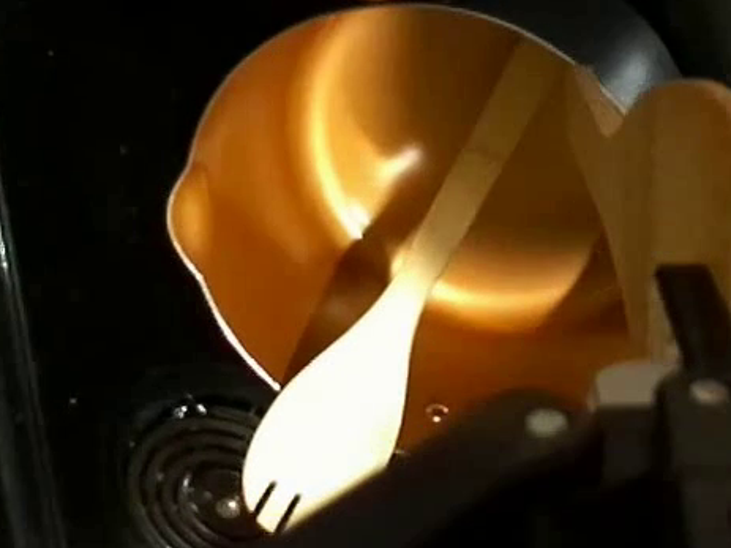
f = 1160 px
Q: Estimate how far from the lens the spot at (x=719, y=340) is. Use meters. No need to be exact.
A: 0.14 meters
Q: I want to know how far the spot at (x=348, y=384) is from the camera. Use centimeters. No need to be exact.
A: 55 centimeters
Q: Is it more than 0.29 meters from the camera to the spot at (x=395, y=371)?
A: yep
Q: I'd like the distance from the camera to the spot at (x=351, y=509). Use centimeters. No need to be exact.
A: 11 centimeters
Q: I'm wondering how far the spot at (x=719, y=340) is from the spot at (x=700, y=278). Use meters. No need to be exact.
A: 0.02 meters
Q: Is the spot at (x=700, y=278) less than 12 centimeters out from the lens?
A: nope
